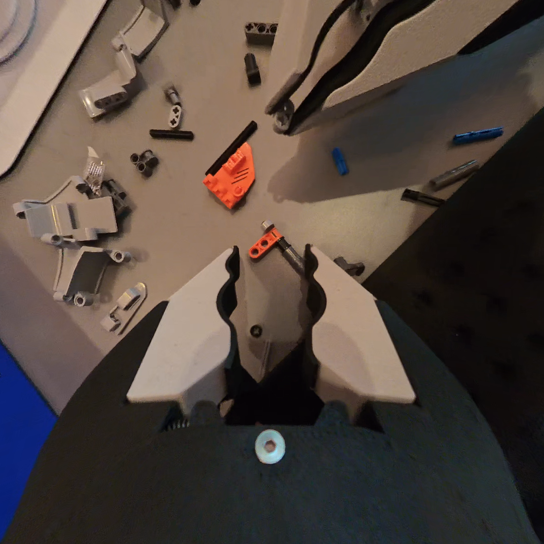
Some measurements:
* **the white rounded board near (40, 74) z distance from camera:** 190 millimeters.
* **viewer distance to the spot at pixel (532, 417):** 116 millimeters.
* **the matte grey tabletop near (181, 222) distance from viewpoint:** 171 millimeters.
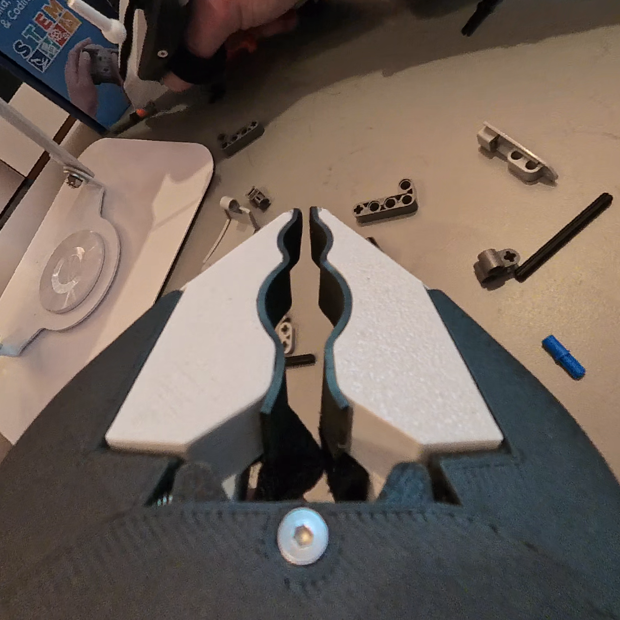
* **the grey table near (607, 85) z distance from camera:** 167 millimeters.
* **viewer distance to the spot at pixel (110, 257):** 274 millimeters.
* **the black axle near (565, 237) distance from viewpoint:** 158 millimeters.
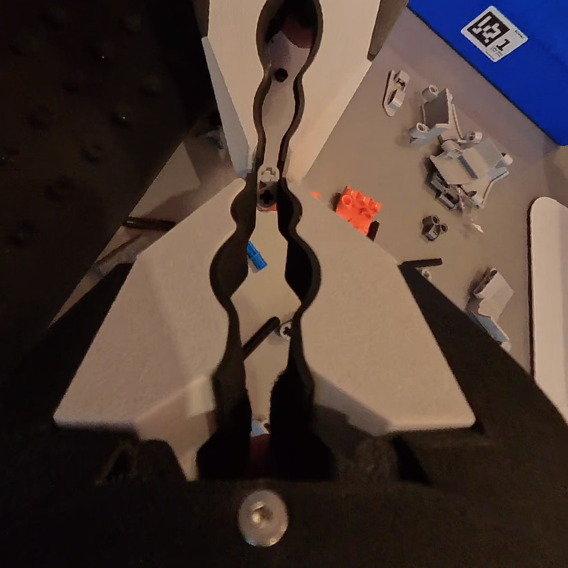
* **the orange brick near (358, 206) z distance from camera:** 248 millimeters.
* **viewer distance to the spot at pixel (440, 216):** 291 millimeters.
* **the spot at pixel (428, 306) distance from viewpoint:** 87 millimeters.
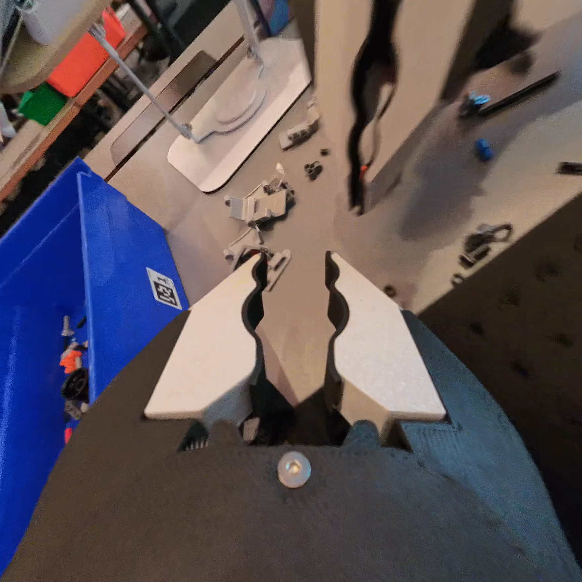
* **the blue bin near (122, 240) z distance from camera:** 232 millimeters.
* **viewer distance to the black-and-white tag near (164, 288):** 244 millimeters.
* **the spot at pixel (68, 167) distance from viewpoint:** 261 millimeters.
